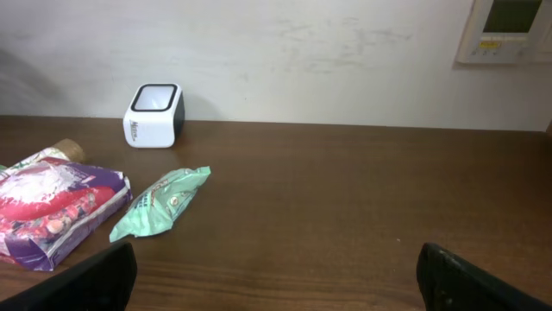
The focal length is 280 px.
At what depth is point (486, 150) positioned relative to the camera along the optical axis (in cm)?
52.9

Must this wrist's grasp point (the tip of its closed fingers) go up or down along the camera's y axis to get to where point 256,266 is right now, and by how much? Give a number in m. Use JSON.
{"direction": "down", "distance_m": 0.084}

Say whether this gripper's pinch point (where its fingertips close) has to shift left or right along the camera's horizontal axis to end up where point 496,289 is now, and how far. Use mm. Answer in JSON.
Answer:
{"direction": "right", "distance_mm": 51}

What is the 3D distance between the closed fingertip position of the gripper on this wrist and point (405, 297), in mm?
236

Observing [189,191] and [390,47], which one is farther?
[390,47]

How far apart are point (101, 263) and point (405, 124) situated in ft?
2.117

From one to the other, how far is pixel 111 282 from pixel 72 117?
0.722m

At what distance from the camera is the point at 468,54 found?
52.9cm

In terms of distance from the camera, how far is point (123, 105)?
2.070ft

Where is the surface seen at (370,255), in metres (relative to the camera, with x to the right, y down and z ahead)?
(0.108, 0.112, 0.310)

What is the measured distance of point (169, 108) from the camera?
51.1cm

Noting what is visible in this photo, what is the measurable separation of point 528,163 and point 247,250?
0.519 metres

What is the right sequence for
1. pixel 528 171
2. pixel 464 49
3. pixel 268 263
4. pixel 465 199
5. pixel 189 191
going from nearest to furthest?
pixel 268 263, pixel 189 191, pixel 465 199, pixel 528 171, pixel 464 49

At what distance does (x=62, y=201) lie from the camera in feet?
0.973

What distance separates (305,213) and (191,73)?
39.3 centimetres

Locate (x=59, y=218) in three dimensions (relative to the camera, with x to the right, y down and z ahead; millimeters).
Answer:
(-218, 65, 283)

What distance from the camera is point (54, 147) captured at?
421 millimetres

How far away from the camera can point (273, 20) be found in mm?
526

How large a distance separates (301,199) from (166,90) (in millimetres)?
351

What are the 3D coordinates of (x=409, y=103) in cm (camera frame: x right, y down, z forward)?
(28.8, -10.9, 59.1)

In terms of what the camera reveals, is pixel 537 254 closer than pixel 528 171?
Yes

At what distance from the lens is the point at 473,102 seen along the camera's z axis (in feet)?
1.912

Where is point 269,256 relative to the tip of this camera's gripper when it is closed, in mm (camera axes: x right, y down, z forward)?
(-4, 77, 213)

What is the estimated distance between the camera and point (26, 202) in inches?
11.35

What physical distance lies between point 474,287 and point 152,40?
62.6cm

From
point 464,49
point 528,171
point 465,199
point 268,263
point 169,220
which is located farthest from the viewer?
point 464,49
